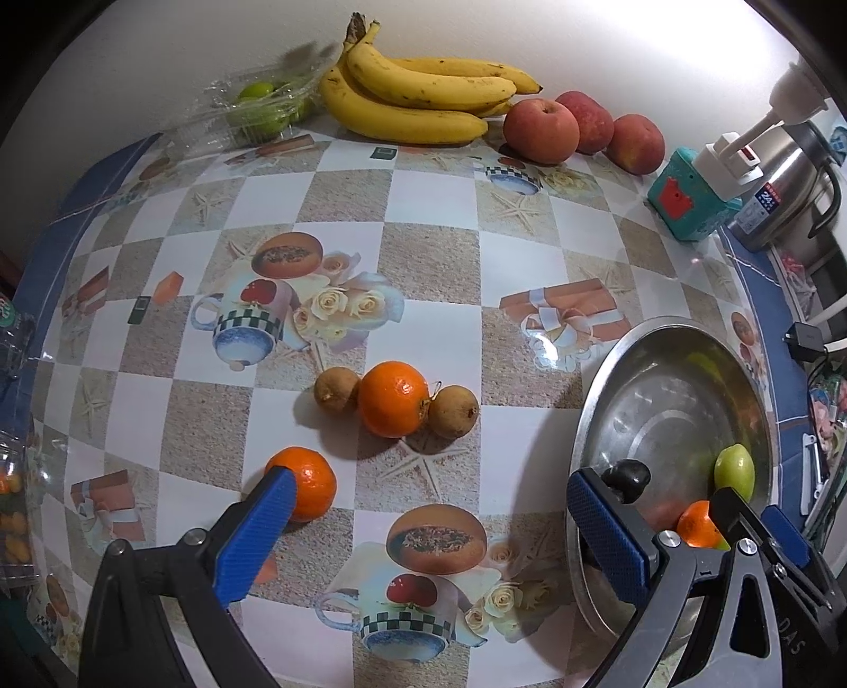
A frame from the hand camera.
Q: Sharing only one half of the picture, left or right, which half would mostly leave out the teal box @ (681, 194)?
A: left
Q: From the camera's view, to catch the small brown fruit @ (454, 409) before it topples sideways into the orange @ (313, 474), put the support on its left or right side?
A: left
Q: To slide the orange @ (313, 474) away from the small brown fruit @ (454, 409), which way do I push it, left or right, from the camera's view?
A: left
